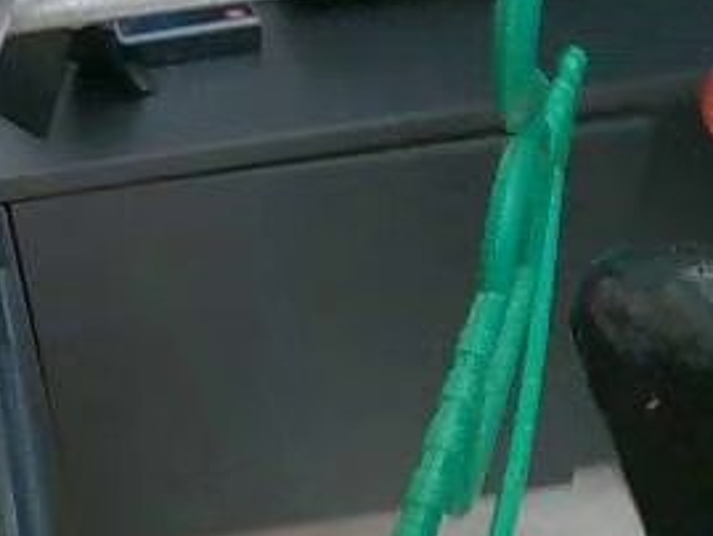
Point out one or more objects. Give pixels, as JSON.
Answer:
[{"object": "green hanger", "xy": [512, 266]}]

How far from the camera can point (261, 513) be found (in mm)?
815

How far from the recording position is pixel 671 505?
9.2cm

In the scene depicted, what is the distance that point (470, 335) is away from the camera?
0.472 feet

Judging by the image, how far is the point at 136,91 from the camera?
62.8cm

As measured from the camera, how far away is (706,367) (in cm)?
8.4

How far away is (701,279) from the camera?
91 mm

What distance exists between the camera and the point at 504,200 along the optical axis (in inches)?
5.76
